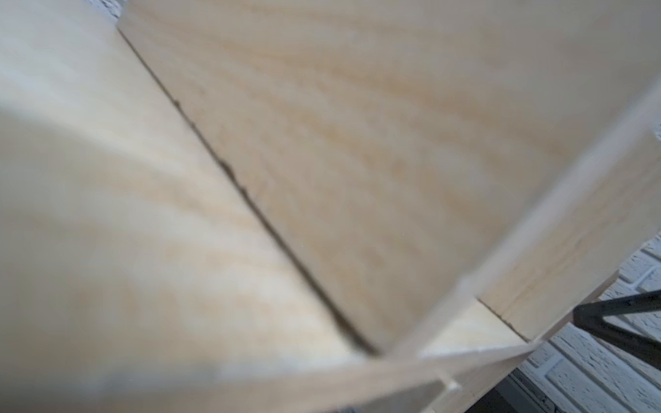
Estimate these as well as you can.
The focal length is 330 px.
The surface at (304, 68) lies at roughly 66 mm from the camera.
Straight-line distance, the surface at (230, 127) to the surface at (251, 11): 29 mm.
Looking through the camera, the surface at (656, 408) is about 514 mm away.
The scene depth at the surface at (230, 127) is 71 mm.
Seen from the camera, the surface at (533, 384) lies at a depth of 528 mm.
Looking at the surface at (73, 197) and the surface at (251, 11), the one further back is the surface at (251, 11).
